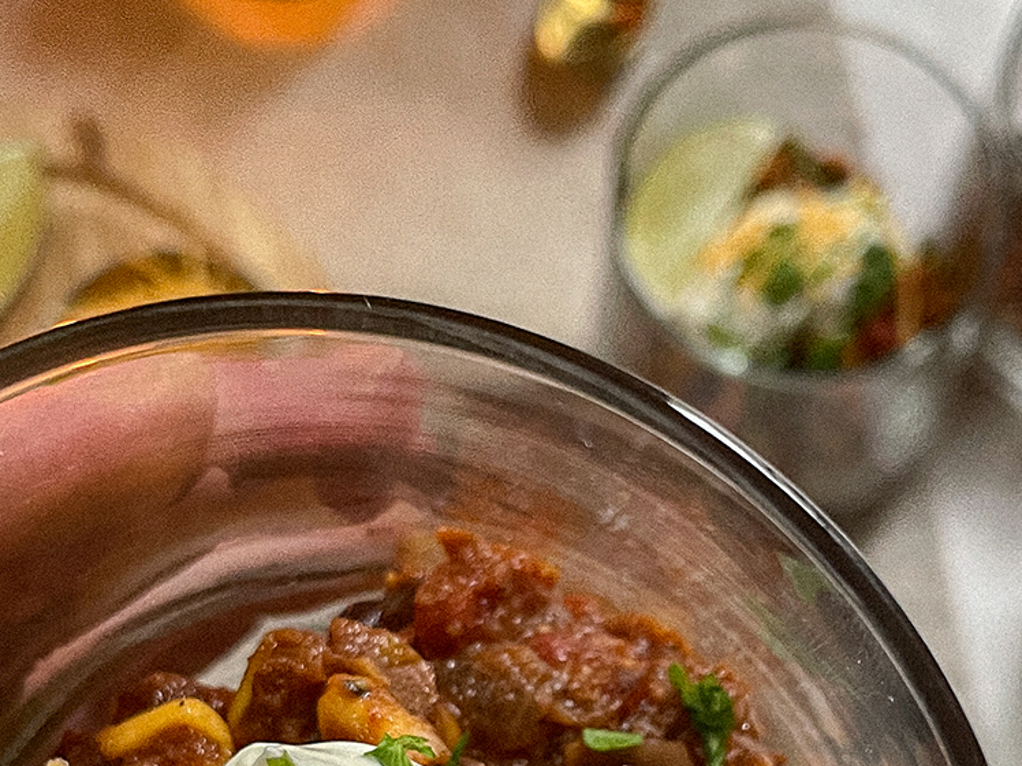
width of the glass bowl @ (920, 190) in scene = 73 millimetres
